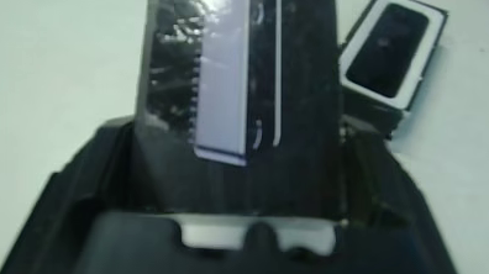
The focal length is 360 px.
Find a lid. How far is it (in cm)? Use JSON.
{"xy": [238, 42], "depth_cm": 10.6}
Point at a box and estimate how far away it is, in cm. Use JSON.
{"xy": [392, 53], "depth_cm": 23.2}
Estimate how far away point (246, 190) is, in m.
0.095
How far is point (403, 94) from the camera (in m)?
0.211
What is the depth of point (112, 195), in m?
0.088
